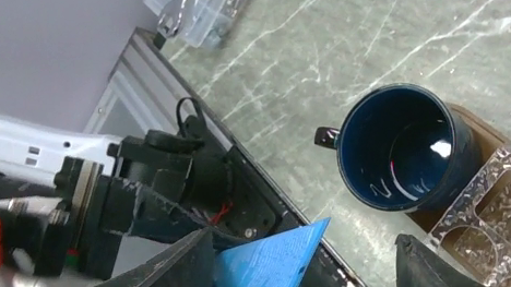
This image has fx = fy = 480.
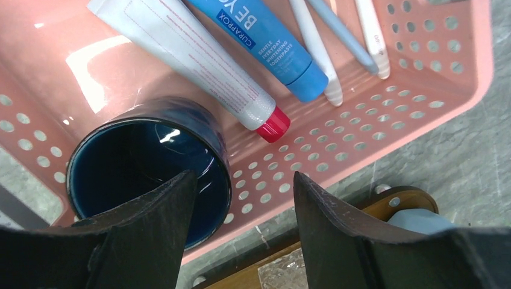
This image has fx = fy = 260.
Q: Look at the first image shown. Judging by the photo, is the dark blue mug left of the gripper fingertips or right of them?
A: right
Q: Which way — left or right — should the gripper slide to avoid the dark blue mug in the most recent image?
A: right
